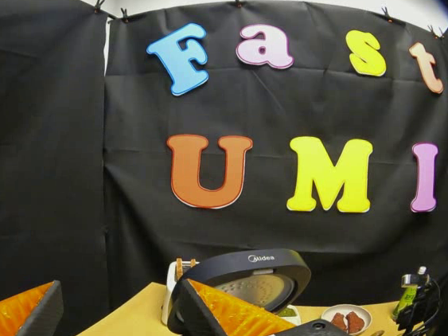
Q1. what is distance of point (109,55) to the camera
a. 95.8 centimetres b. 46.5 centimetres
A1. a. 95.8 centimetres

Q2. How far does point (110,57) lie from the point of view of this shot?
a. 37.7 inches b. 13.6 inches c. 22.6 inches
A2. a. 37.7 inches

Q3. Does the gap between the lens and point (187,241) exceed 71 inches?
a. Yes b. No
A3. b. No

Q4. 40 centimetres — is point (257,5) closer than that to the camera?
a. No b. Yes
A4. a. No

